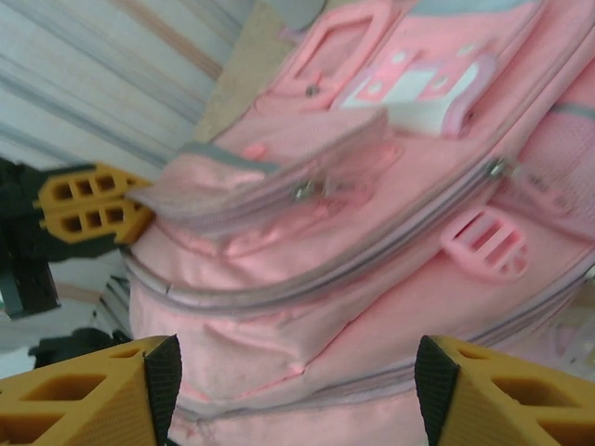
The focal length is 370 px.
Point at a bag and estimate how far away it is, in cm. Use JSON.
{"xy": [376, 269], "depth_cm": 17.5}
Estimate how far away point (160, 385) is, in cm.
8.4
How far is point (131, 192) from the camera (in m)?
0.23
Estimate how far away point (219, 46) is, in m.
0.77
